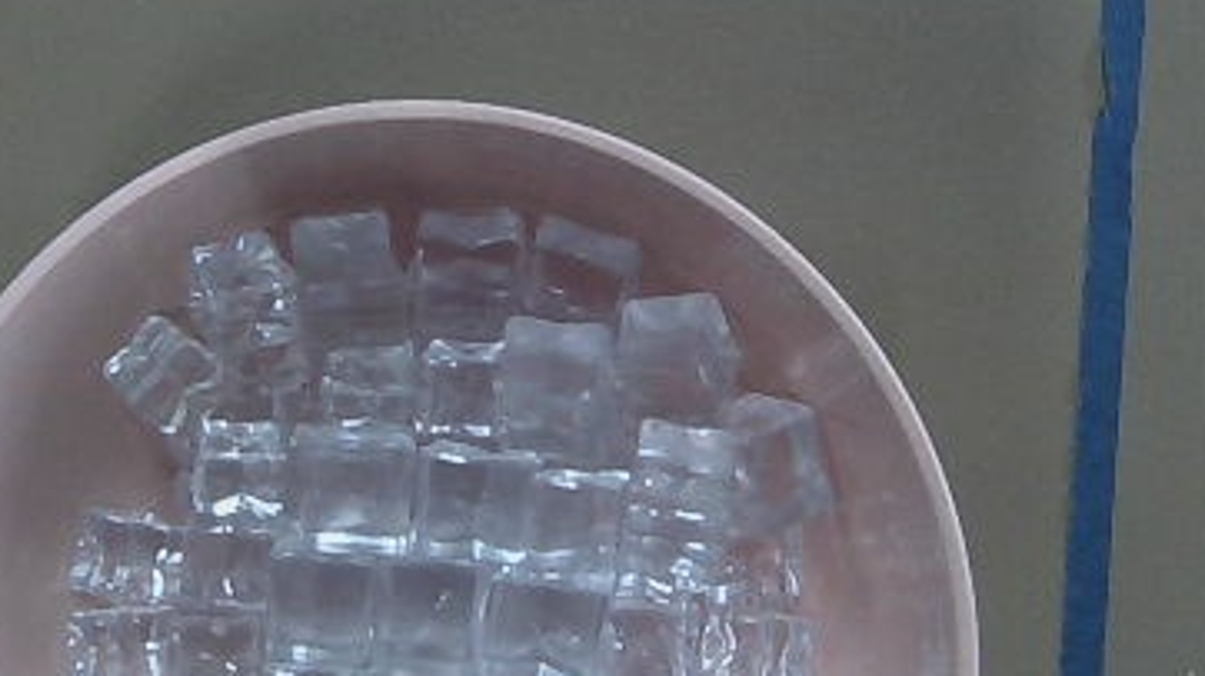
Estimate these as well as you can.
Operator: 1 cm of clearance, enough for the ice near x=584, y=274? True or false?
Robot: false
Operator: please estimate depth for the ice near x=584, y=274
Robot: roughly 33.3 cm
